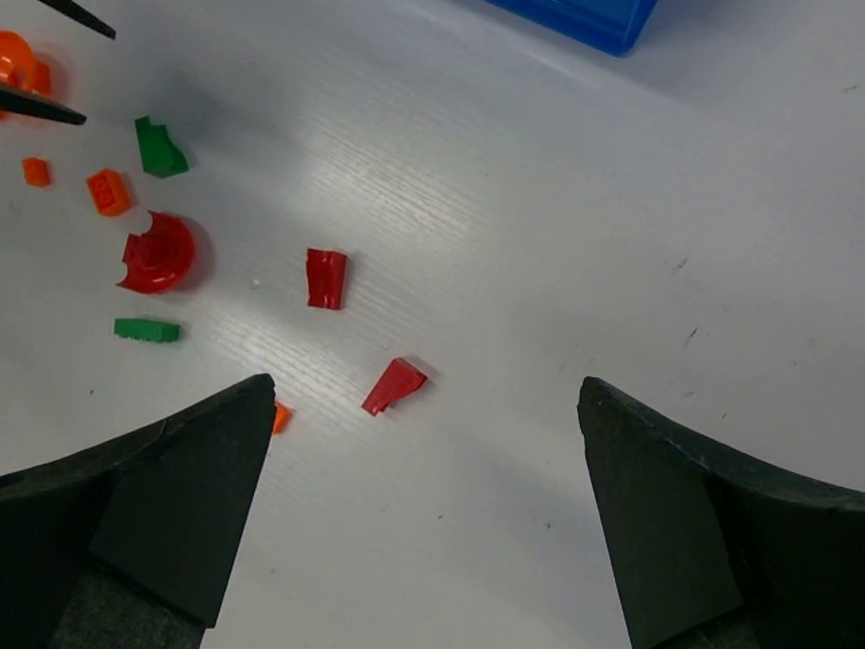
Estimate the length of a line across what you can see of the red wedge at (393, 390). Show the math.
Actual size ≈ 3.5 cm
Endpoints: (376, 415), (413, 365)
Apparent size = √((413 − 376)² + (415 − 365)²) = 62 px
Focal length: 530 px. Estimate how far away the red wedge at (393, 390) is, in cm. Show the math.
Distance from the camera = focal length × actual size / apparent size = 530 × 3.5 / 62 = 29.9 cm
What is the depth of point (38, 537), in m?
0.065
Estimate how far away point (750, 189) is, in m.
0.264
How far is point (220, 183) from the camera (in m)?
0.315
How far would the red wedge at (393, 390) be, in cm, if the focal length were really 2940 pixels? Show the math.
Distance from the camera = focal length × actual size / apparent size = 2940 × 3.5 / 62 = 166.0 cm
